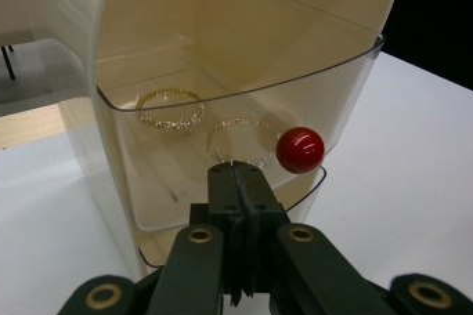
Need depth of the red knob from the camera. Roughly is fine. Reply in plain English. The camera is separated from the red knob by 11 centimeters.
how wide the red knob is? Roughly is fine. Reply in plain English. From the image, the width of the red knob is estimated at 2 centimeters.
